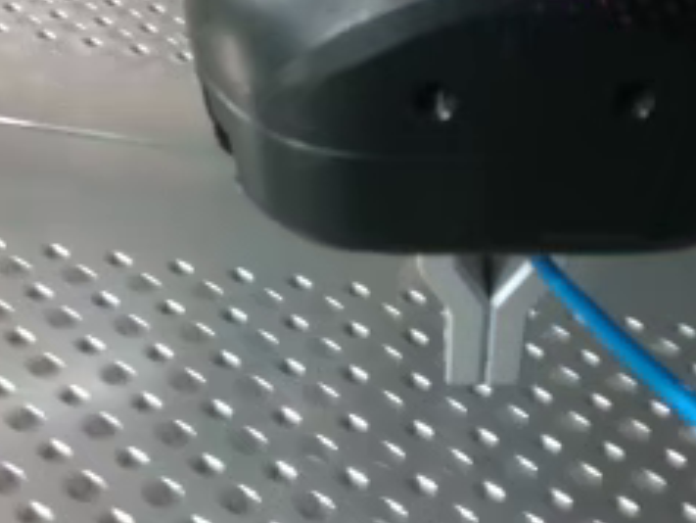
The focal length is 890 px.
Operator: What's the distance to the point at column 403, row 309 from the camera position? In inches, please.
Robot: about 12.0 inches
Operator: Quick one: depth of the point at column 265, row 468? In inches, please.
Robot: about 9.8 inches
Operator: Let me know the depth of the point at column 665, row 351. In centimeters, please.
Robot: about 30.6 centimeters
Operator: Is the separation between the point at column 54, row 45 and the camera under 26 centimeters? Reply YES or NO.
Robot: NO
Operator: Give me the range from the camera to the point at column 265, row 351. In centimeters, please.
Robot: about 28.3 centimeters
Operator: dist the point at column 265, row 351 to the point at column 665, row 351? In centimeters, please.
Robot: about 13.9 centimeters
